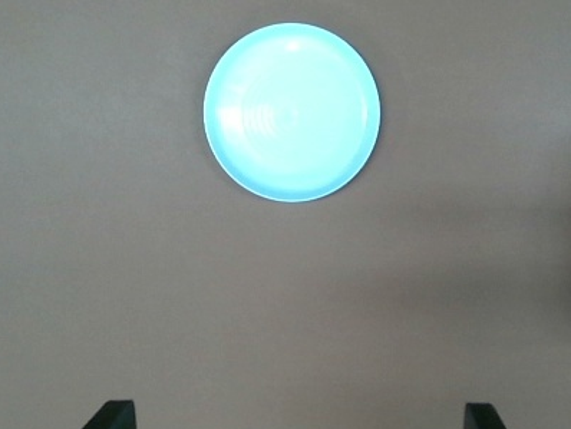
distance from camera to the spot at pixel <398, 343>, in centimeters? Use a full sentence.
The distance between the lens and the spot at pixel <398, 343> is 62.7 cm.

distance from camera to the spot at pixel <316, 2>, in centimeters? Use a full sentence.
The distance between the lens and the spot at pixel <316, 2> is 59.2 cm.

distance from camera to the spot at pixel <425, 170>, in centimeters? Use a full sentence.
The distance between the lens and the spot at pixel <425, 170> is 60.4 cm.

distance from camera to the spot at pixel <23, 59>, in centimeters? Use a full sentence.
The distance between the lens and the spot at pixel <23, 59> is 61.5 cm.

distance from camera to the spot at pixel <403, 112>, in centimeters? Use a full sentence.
The distance between the lens and the spot at pixel <403, 112> is 59.9 cm.

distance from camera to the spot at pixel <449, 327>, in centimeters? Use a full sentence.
The distance between the lens and the spot at pixel <449, 327> is 62.2 cm.

